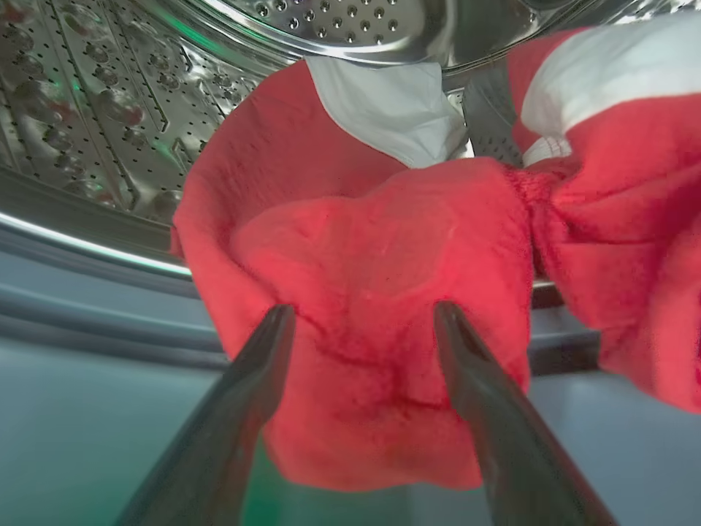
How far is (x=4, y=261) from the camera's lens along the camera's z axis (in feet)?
0.371

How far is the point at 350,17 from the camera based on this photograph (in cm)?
33.4

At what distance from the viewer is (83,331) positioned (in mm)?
119

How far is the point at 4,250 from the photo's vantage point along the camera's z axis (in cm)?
11.4

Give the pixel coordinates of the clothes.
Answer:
[378,291]

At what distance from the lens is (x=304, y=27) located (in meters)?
0.346

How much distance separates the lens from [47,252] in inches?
4.78

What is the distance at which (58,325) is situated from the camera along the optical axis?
116mm

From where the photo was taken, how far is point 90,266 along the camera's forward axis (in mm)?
127
